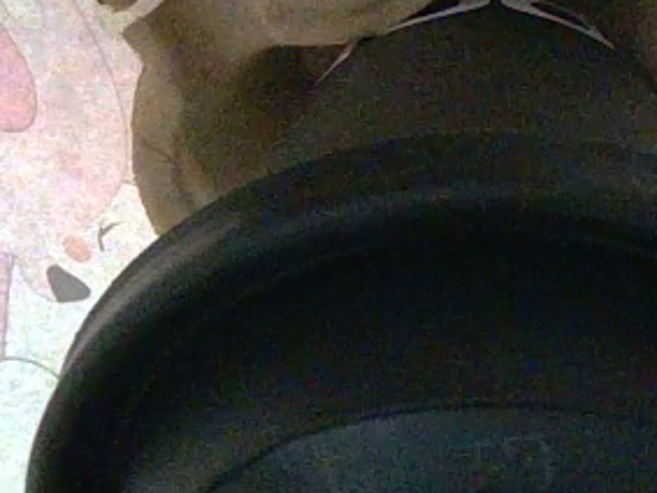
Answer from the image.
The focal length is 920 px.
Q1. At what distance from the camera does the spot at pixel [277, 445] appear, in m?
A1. 0.059 metres

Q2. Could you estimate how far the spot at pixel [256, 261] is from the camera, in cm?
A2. 6.8 centimetres

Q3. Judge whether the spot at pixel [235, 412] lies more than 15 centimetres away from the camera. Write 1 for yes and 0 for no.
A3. 0

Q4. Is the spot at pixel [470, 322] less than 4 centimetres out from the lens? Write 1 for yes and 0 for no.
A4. 0

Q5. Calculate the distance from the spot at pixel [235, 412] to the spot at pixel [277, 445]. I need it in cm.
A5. 0.6 centimetres

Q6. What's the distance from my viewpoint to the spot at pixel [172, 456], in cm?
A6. 6.8 centimetres

